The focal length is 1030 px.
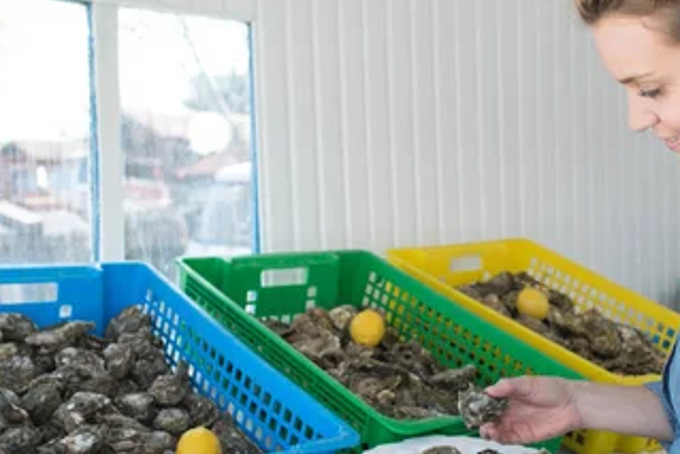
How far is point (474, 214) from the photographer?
2441mm

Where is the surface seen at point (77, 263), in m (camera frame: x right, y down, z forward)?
(-0.44, 0.06, 1.78)

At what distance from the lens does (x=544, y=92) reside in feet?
8.55

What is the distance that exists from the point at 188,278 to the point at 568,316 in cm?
72

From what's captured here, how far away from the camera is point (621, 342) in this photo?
1912 mm

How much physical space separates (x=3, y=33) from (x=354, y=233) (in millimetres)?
797

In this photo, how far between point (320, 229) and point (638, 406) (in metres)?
1.05

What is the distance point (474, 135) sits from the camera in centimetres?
244

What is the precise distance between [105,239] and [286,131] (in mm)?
429

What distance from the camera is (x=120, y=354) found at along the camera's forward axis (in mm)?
1509

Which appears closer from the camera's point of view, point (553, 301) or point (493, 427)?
point (493, 427)

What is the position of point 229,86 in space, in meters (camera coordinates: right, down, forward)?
(-0.21, -0.27, 2.07)

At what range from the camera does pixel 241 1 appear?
205 cm

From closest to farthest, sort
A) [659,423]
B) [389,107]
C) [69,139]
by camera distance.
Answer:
[659,423]
[69,139]
[389,107]

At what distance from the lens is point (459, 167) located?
7.90 ft

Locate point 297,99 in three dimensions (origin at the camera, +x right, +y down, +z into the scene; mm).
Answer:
(-84, -259, 2129)

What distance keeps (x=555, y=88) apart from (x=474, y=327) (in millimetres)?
1044

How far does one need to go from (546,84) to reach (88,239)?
1.26 m

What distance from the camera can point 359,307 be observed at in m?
2.00

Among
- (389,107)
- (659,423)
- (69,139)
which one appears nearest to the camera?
(659,423)

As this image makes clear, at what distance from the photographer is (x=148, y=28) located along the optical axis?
1967mm

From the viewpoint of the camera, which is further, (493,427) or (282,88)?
(282,88)

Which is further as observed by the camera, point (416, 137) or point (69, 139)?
point (416, 137)
